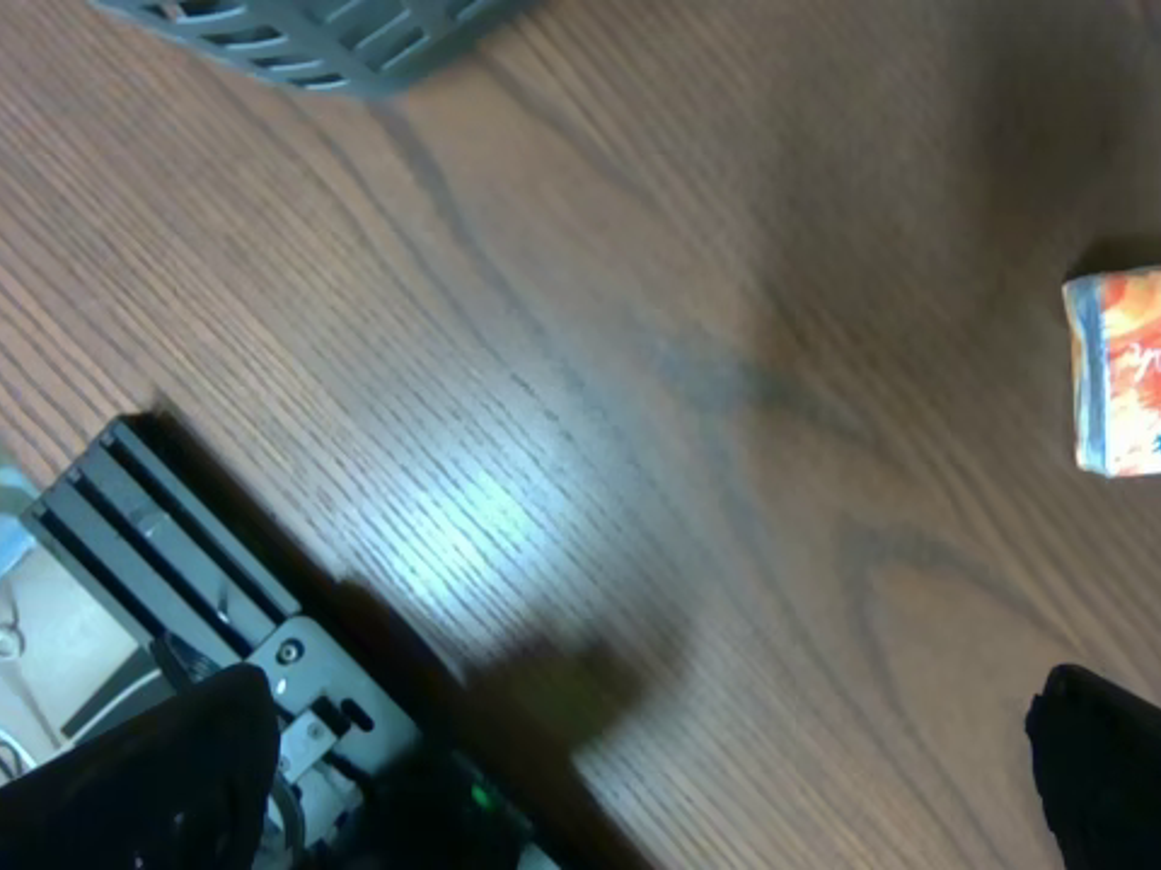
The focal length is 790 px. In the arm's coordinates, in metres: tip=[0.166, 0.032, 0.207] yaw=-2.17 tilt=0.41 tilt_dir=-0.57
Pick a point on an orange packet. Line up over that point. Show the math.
Orange packet: pixel (1154, 315)
Where the gripper would land: (652, 493)
Error right in the image ≈ 0.173 m
Error up in the image ≈ 0.067 m
Image right, in the arm's axes = (cos(yaw), sin(yaw)) = (cos(-2.17), sin(-2.17)) = (-0.564, -0.826)
Image up, in the arm's axes = (-sin(yaw), cos(yaw)) = (0.826, -0.564)
Move = error right × image right + error up × image up = 0.173 × (-0.564, -0.826) + 0.067 × (0.826, -0.564) = (-0.042, -0.181) m
Target = tip + move = (0.166, 0.032) + (-0.042, -0.181) = (0.124, -0.149) m
Distance to move = √((-0.042)² + (-0.181)²) = 0.186 m
Lined up already (within 0.02 m)? 0.186 ≥ 0.02, so no
